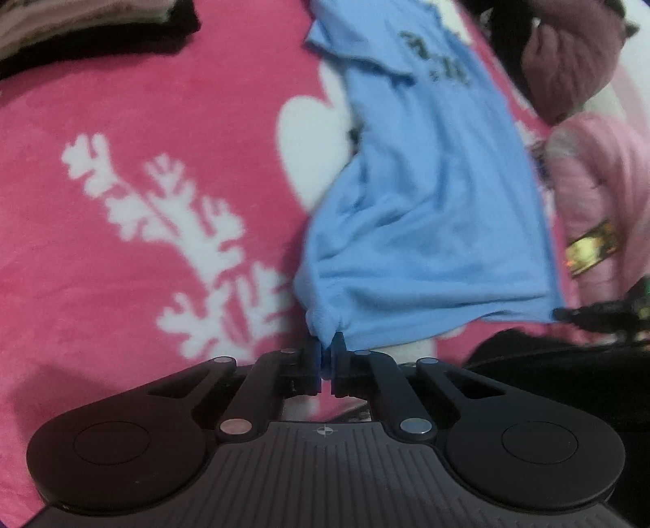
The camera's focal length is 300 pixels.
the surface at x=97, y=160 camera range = 112 millimeters
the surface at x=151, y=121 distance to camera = 132 millimeters
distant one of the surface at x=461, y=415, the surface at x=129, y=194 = the surface at x=129, y=194
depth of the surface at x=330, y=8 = 207 millimeters
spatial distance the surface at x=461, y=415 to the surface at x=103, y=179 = 172 millimeters
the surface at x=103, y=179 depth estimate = 114 millimeters
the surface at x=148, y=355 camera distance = 116 millimeters
